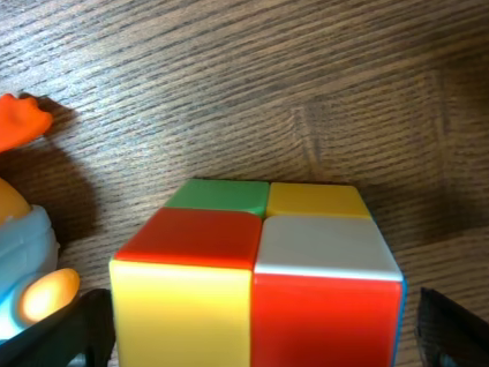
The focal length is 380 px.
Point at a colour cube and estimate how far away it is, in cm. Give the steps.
Position in the image: (257, 279)
Edges: (111, 280), (403, 280)
Apparent size = 403 - 111 = 292 px
Actual size ~ 4.9 cm
Distance from the camera = focal length * actual size / apparent size = 380 * 4.9 / 292 = 6.4 cm
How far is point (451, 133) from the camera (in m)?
0.10
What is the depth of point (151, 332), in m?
0.07
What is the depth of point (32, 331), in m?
0.07
